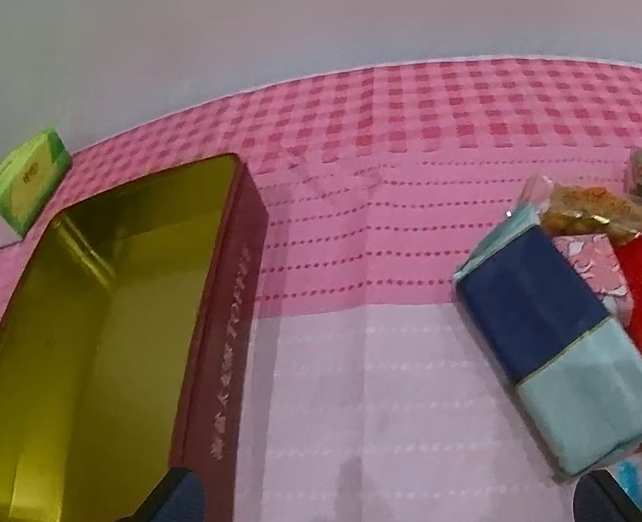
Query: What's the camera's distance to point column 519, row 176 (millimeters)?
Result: Looks like 260 millimeters.
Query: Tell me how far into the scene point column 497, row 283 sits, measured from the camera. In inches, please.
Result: I'd say 7.3 inches.
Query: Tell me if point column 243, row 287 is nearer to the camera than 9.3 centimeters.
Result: no
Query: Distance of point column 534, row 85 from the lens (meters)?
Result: Close to 0.338 meters.
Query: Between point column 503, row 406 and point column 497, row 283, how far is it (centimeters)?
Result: Around 5.5 centimeters, point to point.
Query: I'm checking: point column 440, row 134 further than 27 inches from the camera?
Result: no
